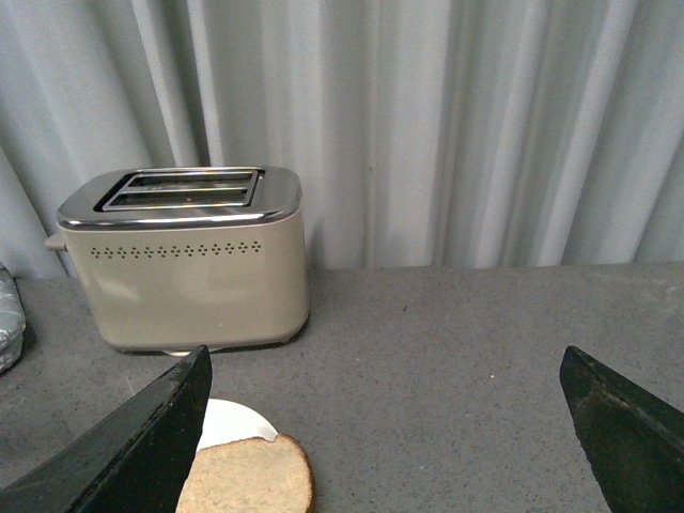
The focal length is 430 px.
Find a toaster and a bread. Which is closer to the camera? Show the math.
Toaster: at (186, 253), depth ≈ 43.0 cm
Bread: at (252, 475), depth ≈ 35.3 cm
Comparison: 35.3 < 43.0
Closer: bread
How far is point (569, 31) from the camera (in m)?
0.536
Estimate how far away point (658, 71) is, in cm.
54.7
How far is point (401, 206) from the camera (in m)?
0.655
